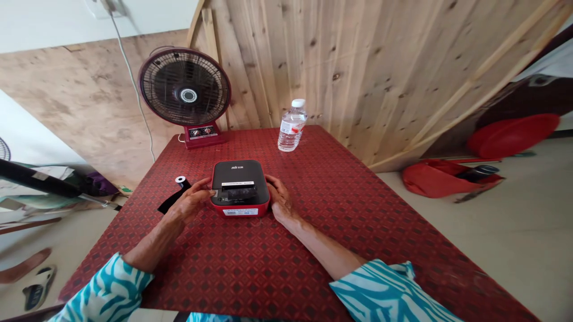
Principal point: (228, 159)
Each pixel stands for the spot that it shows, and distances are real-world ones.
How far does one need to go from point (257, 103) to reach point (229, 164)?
1.813 feet

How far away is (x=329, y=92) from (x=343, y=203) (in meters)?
0.721

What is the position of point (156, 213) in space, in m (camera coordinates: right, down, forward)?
(-0.190, 0.189, 0.382)

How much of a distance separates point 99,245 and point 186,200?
27.6 cm

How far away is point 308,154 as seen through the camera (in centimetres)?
51.3

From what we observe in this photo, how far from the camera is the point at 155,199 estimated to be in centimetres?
42.6

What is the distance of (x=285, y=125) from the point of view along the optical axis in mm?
449

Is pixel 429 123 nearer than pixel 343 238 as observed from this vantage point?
No

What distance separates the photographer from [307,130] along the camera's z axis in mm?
638

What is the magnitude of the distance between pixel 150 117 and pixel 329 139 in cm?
90.4

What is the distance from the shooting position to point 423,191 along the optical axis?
1.108m

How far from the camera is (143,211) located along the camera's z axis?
1.281 feet

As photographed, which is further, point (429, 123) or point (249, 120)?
point (429, 123)

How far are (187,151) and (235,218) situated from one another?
1.296 ft

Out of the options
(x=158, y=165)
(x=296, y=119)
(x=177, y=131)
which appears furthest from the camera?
(x=177, y=131)

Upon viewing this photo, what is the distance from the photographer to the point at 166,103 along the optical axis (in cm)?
49.5

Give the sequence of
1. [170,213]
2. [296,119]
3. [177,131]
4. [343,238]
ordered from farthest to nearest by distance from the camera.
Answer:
1. [177,131]
2. [296,119]
3. [343,238]
4. [170,213]

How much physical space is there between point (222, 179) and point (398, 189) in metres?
1.742

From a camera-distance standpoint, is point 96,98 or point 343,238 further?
point 96,98

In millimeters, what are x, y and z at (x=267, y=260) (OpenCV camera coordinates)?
(76, 255, 275)

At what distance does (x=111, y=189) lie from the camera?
125.4cm

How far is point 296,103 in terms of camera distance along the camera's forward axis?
40.1 centimetres

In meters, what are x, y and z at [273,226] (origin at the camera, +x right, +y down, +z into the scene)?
(0.102, 0.200, 0.322)
